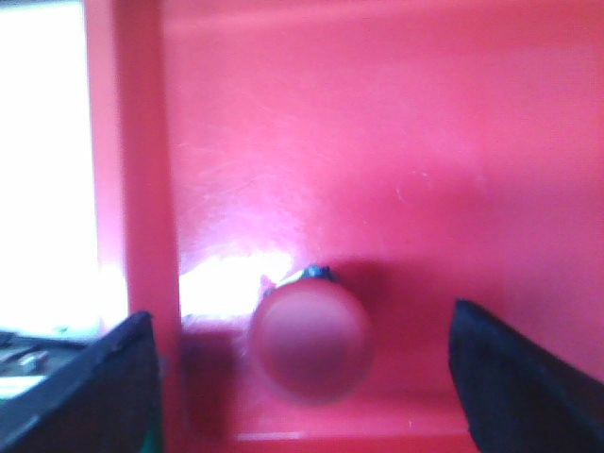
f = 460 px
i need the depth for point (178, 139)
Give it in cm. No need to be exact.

approximately 22 cm

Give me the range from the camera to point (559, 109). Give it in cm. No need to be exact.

approximately 21 cm

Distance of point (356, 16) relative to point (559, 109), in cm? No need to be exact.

approximately 10 cm

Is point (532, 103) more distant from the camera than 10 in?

no

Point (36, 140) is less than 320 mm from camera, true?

yes

